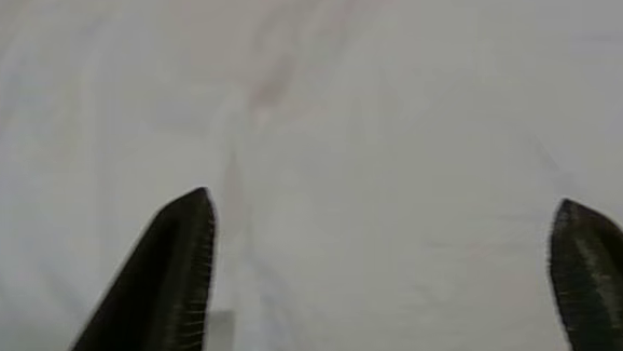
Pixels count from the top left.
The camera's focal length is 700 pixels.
The distance from the camera to the point at (132, 188) is 22.4 in.
Comparing the point at (25, 279) with the point at (281, 200), the nearer to the camera is the point at (281, 200).
Of the point at (486, 329) and the point at (303, 169), the camera is farther from the point at (303, 169).
